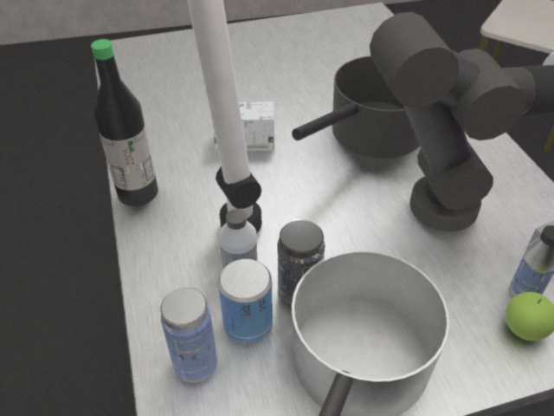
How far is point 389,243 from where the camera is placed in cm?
95.4

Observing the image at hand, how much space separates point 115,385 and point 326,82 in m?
1.073

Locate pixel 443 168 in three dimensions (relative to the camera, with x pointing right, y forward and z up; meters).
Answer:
(0.267, 0.899, 0.063)

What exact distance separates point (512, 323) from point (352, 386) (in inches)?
11.11

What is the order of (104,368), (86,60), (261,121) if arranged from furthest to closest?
(86,60) > (104,368) > (261,121)

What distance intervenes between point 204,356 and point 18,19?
114.53 inches

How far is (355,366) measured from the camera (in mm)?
787

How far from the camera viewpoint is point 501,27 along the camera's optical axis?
2265mm

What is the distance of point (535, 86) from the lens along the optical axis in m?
0.799

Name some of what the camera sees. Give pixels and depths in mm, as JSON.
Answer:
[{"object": "pot", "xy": [363, 121], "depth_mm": 1064}, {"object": "jar", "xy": [189, 334], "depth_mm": 687}]

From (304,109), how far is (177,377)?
0.668 metres

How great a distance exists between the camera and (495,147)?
3.725 feet

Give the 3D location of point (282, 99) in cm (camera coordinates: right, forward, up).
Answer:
(1.3, 126.1, 24.4)

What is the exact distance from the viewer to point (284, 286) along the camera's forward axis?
0.825m

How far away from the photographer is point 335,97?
1104 mm

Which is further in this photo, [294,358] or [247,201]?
[247,201]

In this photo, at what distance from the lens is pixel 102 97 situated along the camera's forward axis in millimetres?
879

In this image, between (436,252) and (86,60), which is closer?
(436,252)
